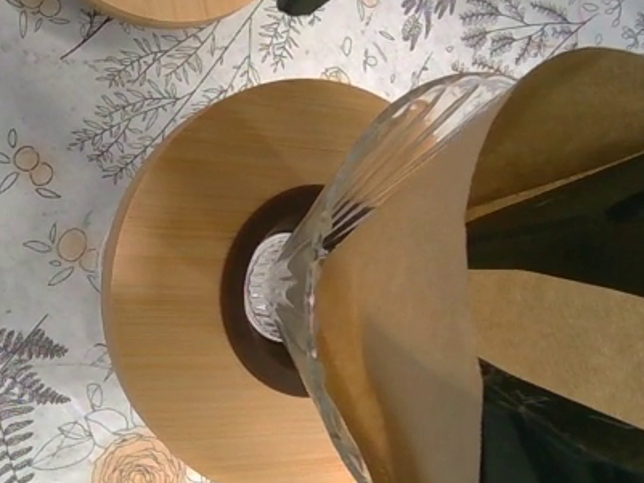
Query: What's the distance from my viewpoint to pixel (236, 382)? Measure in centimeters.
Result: ~18.8 centimeters
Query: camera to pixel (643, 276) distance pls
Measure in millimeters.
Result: ~121 millimeters
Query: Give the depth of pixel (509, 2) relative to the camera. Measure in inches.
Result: ~14.3 inches
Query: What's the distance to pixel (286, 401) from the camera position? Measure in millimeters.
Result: ~196 millimeters
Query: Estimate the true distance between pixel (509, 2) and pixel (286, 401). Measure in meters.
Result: ~0.253 meters
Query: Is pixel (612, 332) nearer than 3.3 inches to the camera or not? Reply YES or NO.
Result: NO
